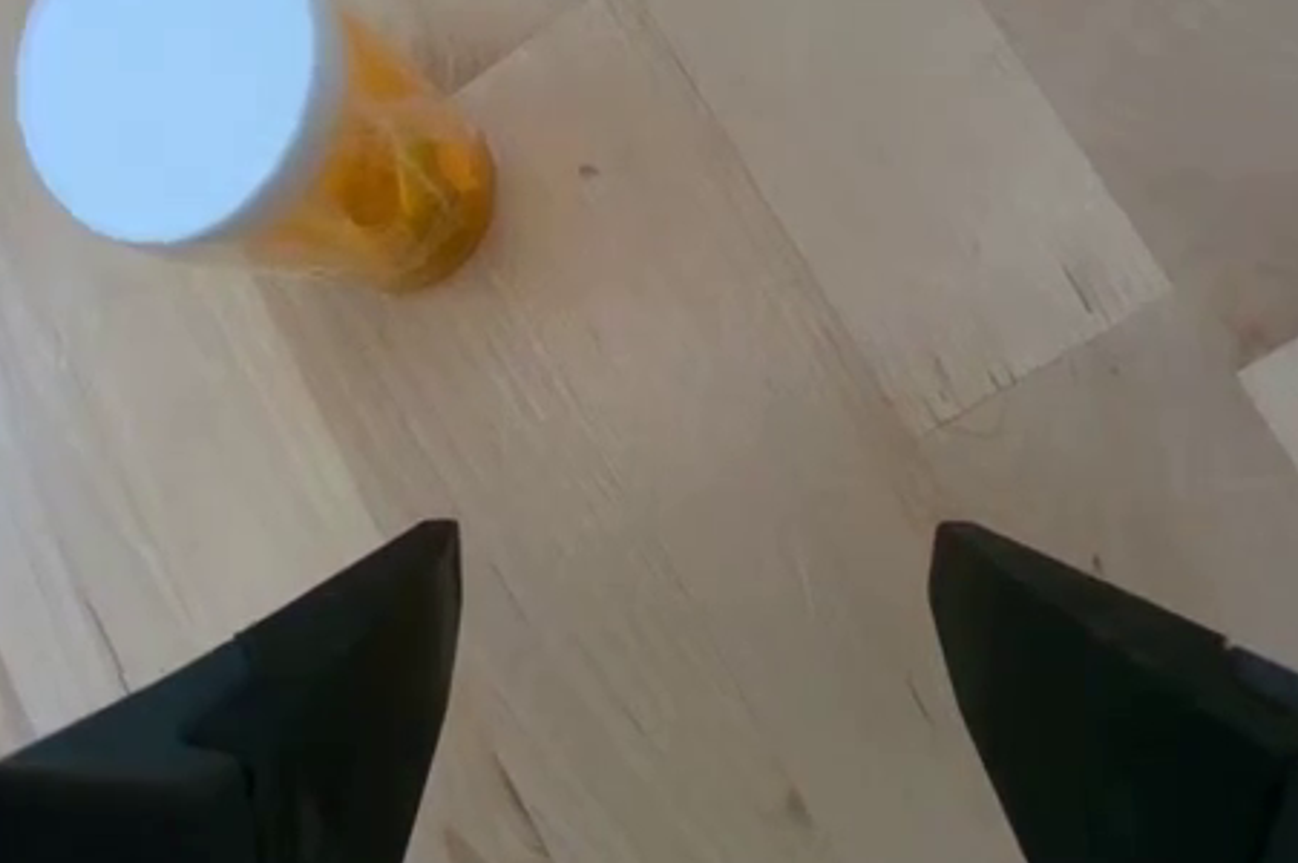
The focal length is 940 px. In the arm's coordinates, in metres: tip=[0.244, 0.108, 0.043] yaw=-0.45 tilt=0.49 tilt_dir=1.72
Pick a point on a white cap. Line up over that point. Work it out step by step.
White cap: at (179, 58)
Where the gripper would land: (777, 528)
Gap right in the picture ~ -0.066 m
Gap up in the picture ~ 0.063 m
Picture right, in the arm's axes = (cos(yaw), sin(yaw)) = (cos(-0.45), sin(-0.45)) = (0.900, -0.435)
Picture up, in the arm's axes = (-sin(yaw), cos(yaw)) = (0.435, 0.900)
Move = gap right * picture right + gap up * picture up = -0.066 * (0.900, -0.435) + 0.063 * (0.435, 0.900) = (-0.032, 0.085) m
New position = tip + move = (0.244, 0.108) + (-0.032, 0.085) = (0.212, 0.193) m
Distance to move = sqrt((-0.032)**2 + 0.085**2) = 0.091 m
Lined up to begin with (within 0.02 m)? 0.091 >= 0.02, so no
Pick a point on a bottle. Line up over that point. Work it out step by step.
Bottle: at (243, 136)
Where the gripper would land: (777, 528)
Gap right in the picture ~ -0.056 m
Gap up in the picture ~ 0.052 m
Picture right, in the arm's axes = (cos(yaw), sin(yaw)) = (cos(-0.45), sin(-0.45)) = (0.900, -0.435)
Picture up, in the arm's axes = (-sin(yaw), cos(yaw)) = (0.435, 0.900)
Move = gap right * picture right + gap up * picture up = -0.056 * (0.900, -0.435) + 0.052 * (0.435, 0.900) = (-0.028, 0.071) m
New position = tip + move = (0.244, 0.108) + (-0.028, 0.071) = (0.216, 0.179) m
Distance to move = sqrt((-0.028)**2 + 0.071**2) = 0.076 m
Lined up to begin with (within 0.02 m)? 0.076 >= 0.02, so no
